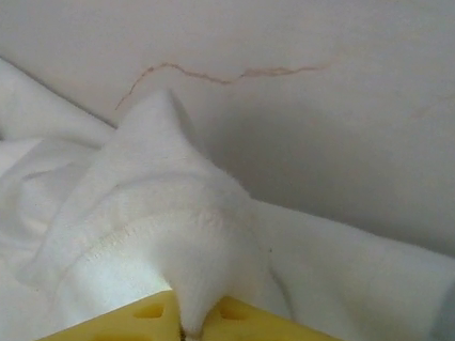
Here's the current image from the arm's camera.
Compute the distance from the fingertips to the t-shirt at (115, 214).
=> 1.1 in
